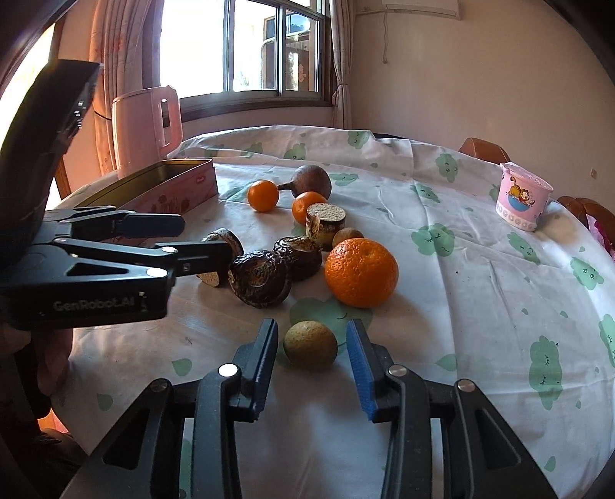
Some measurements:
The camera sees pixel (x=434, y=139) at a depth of 1877 millimetres.
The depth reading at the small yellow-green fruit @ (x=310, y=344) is 102 millimetres.
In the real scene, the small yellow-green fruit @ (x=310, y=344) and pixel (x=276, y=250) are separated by 80 millimetres, point to point.
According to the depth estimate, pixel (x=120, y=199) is 272 millimetres from the camera.
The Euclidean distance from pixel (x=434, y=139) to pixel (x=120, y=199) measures 2497 millimetres.
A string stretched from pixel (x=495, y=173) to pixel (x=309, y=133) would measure 383 millimetres.
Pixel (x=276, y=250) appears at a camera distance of 164 millimetres.
